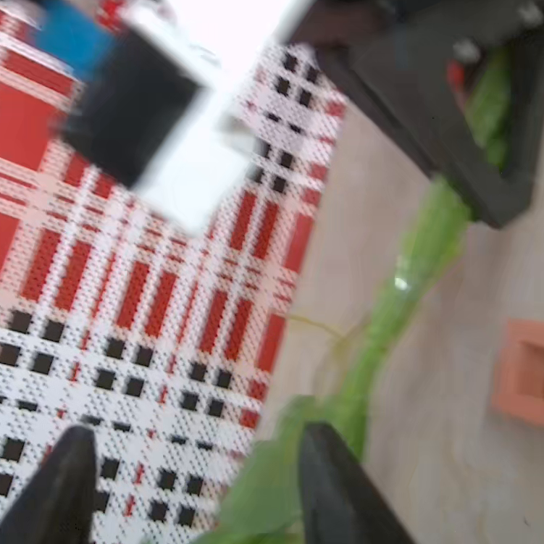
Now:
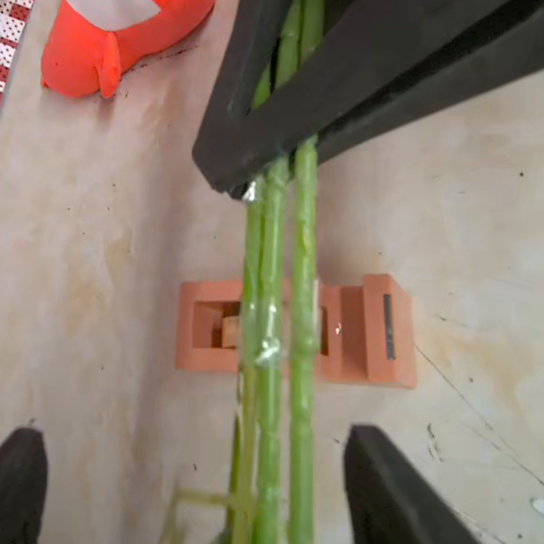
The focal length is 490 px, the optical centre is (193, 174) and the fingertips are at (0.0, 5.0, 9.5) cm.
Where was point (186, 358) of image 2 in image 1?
[508, 401]
